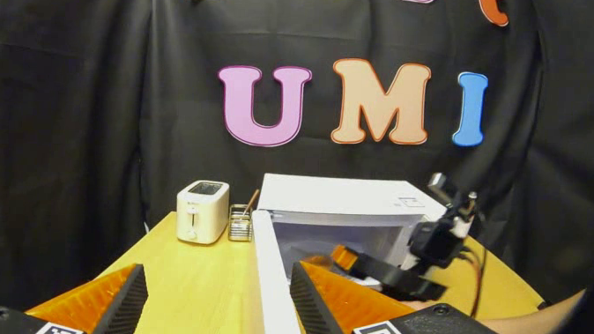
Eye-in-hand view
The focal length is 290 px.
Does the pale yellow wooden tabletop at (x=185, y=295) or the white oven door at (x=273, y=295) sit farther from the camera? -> the pale yellow wooden tabletop
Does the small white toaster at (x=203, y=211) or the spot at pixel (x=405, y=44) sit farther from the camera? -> the spot at pixel (x=405, y=44)
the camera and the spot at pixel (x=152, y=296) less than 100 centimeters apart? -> yes
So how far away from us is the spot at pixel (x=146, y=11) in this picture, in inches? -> 31.9 inches
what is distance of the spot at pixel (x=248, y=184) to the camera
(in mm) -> 1034 millimeters
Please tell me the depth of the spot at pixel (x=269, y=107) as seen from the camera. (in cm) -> 97.3 centimeters
